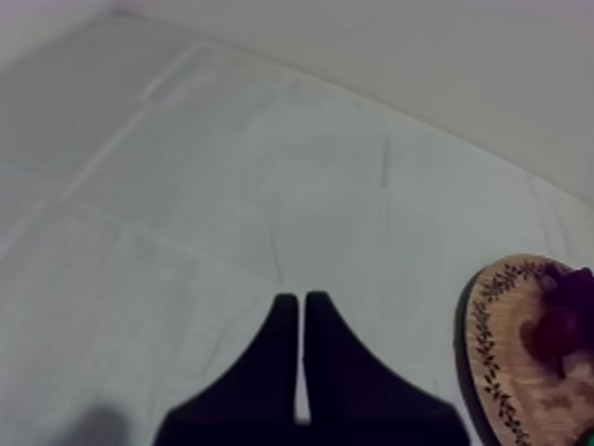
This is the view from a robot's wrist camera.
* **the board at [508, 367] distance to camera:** 34.6 centimetres
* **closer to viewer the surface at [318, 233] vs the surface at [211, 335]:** the surface at [211, 335]
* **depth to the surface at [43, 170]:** 38.5 centimetres
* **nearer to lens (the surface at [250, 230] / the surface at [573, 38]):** the surface at [250, 230]
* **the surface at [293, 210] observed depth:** 43.5 centimetres
